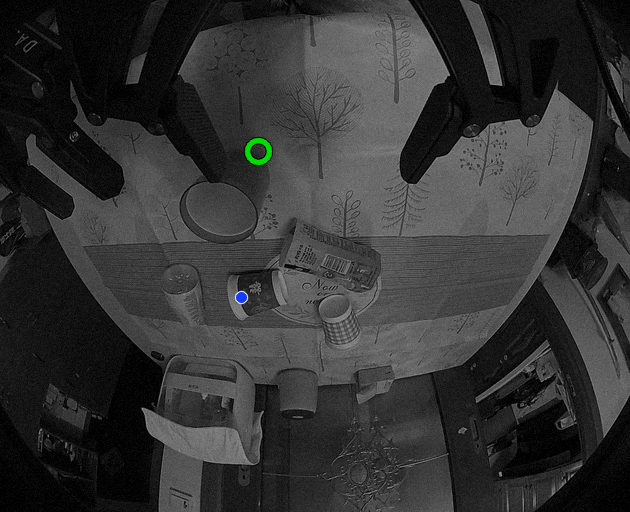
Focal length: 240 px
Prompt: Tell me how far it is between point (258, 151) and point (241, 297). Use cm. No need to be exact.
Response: 20

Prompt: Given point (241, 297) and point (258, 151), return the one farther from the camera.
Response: point (241, 297)

